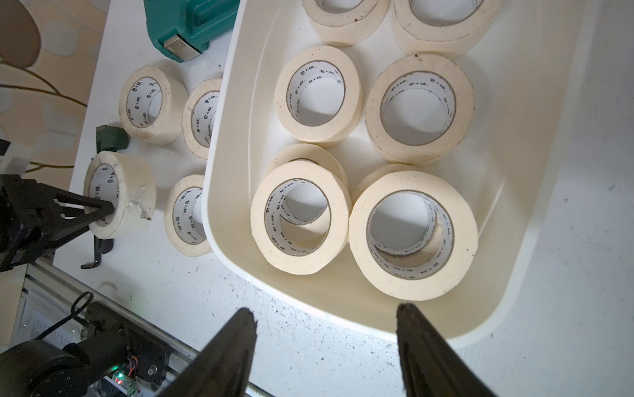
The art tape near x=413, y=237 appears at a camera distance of 11.0 inches.
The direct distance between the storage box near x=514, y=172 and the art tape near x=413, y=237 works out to 4.6 inches.
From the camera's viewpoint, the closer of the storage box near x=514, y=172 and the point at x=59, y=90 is the storage box near x=514, y=172.
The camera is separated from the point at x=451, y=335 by 7.5 inches.
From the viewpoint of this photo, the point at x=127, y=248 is 15.9 inches away.
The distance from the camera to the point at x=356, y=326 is 8.2 inches.
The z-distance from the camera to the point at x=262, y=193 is 10.2 inches.
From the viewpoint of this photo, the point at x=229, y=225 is 11.0 inches away.
